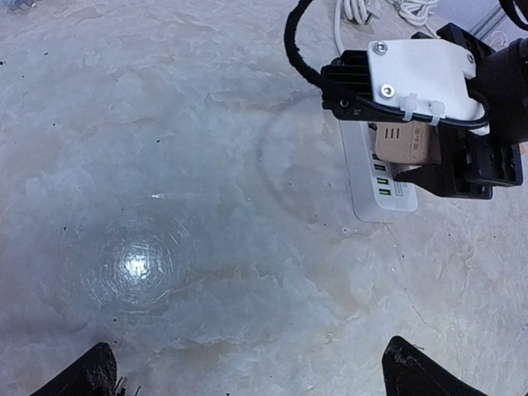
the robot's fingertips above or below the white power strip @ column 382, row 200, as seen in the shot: below
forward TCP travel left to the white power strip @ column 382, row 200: 14.8 cm
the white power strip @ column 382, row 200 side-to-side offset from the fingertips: right: 10.9 cm
